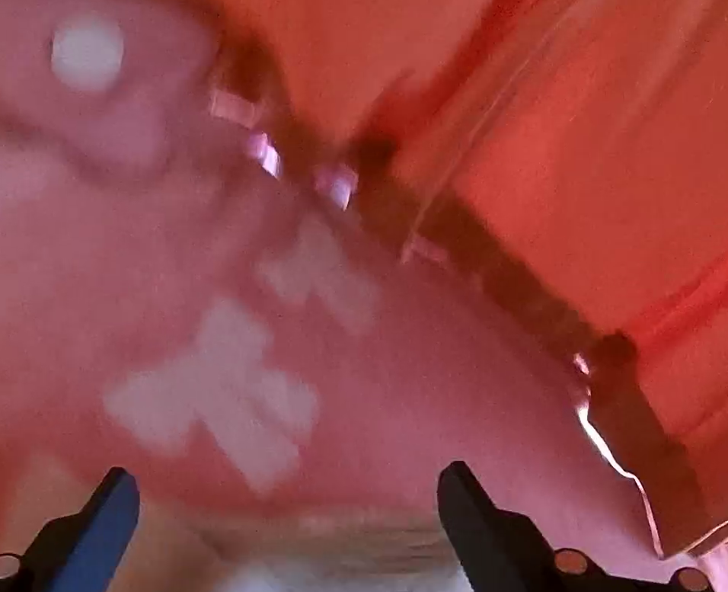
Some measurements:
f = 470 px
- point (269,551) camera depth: 169 mm
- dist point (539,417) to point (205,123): 379 mm
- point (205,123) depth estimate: 331 mm
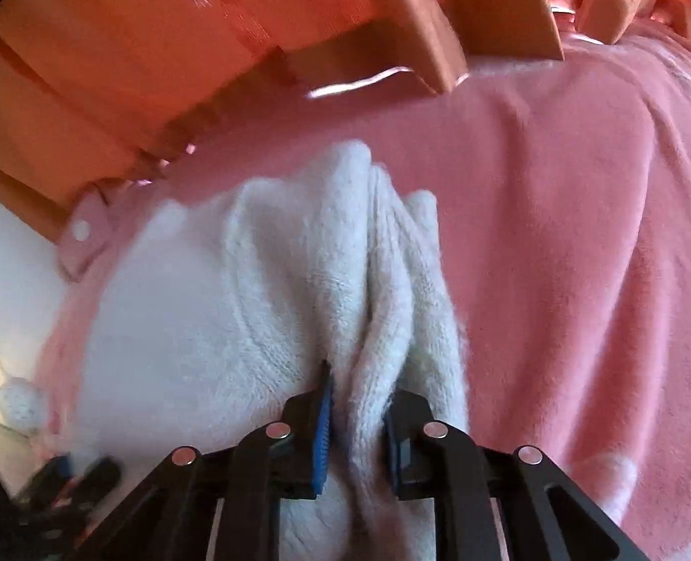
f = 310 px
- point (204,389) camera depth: 140 mm
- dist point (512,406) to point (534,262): 72 mm
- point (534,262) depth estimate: 133 mm
